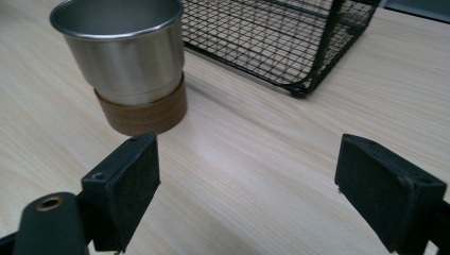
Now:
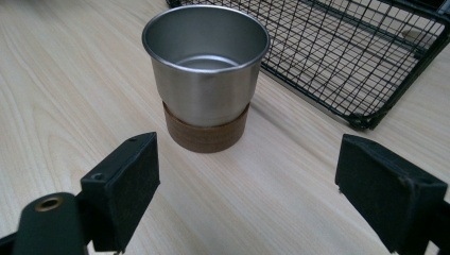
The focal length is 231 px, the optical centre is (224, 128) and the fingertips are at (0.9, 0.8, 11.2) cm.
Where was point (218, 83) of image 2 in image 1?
[138, 49]
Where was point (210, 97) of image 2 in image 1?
[135, 66]
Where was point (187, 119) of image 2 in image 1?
[117, 99]
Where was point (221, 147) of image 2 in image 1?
[161, 127]
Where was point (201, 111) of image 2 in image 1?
[129, 85]
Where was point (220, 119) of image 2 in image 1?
[151, 93]
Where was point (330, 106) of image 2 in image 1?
[269, 79]
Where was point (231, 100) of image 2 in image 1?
[158, 69]
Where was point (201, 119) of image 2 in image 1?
[131, 96]
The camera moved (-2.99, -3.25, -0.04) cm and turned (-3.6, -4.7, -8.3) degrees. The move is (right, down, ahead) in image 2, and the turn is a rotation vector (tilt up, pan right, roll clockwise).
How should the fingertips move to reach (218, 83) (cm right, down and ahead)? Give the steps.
Same point in image 1: (138, 49)
Lens distortion: small
Without the rotation = (138, 49) rotated by (3.6, 4.7, 8.3) degrees = (170, 24)
Shift in y = 24 − 83 = -59 px
Pixels from centre = 24 − 128 = -104 px
Depth = (focal length × move down − pixels from centre × move ahead) ÷ shift = (231 × (-3.25) − (-104) × (-0.04)) ÷ (-59) = (-750.75 − 4.16) ÷ (-59) = -754.91 ÷ (-59) = 12.8 cm
Right of the camera = (x − centre x) × depth ÷ focal length = (218 − 224) × 12.8 ÷ 231 = -0.3 cm
Down from the camera = (y − centre y) × depth ÷ focal length = (83 − 128) × 12.8 ÷ 231 = -2.5 cm
Offset = (right, down, depth) − fingertips = (-0.3, -2.5, 12.8) − (0.9, 0.8, 11.2) = (-1.2, -3.3, 1.6) cm
Between the fingers? no
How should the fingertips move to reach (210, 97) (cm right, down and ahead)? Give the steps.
Same point in image 1: (135, 66)
Lens distortion: small
Without the rotation = (135, 66) rotated by (3.6, 4.7, 8.3) degrees = (165, 41)
Shift in y = 41 − 97 = -56 px
Pixels from centre = 41 − 128 = -87 px
Depth = (focal length × move down − pixels from centre × move ahead) ÷ shift = (231 × (-3.25) − (-87) × (-0.04)) ÷ (-56) = (-750.75 − 3.48) ÷ (-56) = -754.23 ÷ (-56) = 13.5 cm
Right of the camera = (x − centre x) × depth ÷ focal length = (210 − 224) × 13.5 ÷ 231 = -0.8 cm
Down from the camera = (y − centre y) × depth ÷ focal length = (97 − 128) × 13.5 ÷ 231 = -1.8 cm
Offset = (right, down, depth) − fingertips = (-0.8, -1.8, 13.5) − (0.9, 0.8, 11.2) = (-1.7, -2.6, 2.3) cm
Between the fingers? no
